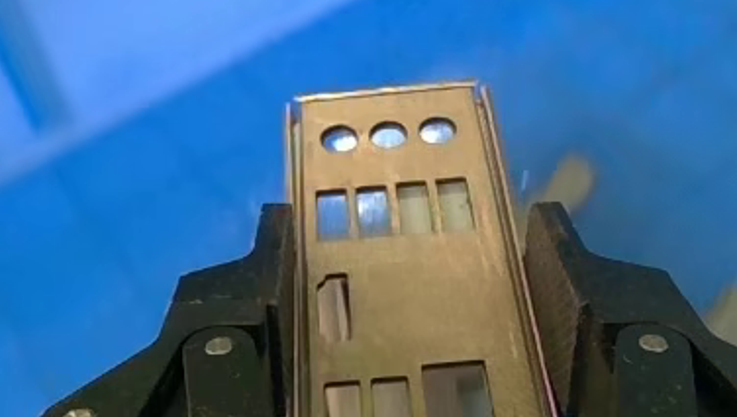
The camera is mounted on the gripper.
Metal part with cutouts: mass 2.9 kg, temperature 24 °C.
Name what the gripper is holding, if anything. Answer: A metal piece with cutouts
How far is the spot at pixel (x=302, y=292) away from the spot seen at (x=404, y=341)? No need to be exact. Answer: 1 inch.
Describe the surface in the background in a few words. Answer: A bright blue surface
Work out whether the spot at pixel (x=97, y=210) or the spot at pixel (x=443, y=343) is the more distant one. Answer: The spot at pixel (x=97, y=210).
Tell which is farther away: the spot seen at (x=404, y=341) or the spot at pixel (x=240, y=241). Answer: The spot at pixel (x=240, y=241).
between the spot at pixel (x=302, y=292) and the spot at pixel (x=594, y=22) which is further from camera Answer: The spot at pixel (x=594, y=22).
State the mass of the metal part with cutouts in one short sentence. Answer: The metal part with cutouts has a mass of 2.9 kg.
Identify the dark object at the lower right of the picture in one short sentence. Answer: It is a black gripper finger.
